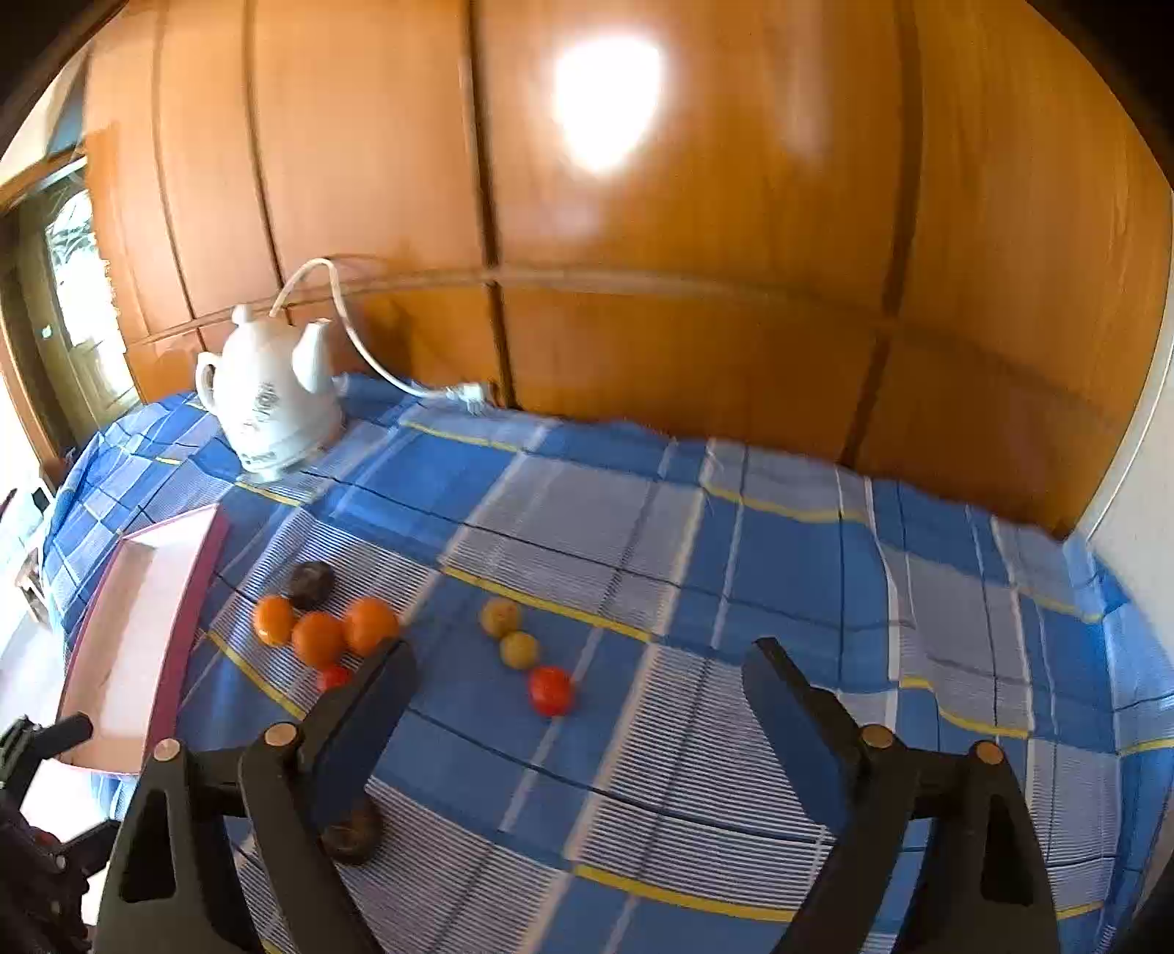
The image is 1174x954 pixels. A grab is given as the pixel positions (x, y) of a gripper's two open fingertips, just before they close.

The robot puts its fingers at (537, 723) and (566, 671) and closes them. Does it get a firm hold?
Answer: Yes

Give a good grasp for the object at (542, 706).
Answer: [[515, 702], [591, 688]]

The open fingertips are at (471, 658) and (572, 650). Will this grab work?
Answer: Yes

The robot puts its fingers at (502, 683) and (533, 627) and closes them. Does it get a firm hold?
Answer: Yes

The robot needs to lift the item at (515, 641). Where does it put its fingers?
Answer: [[489, 663], [553, 646]]

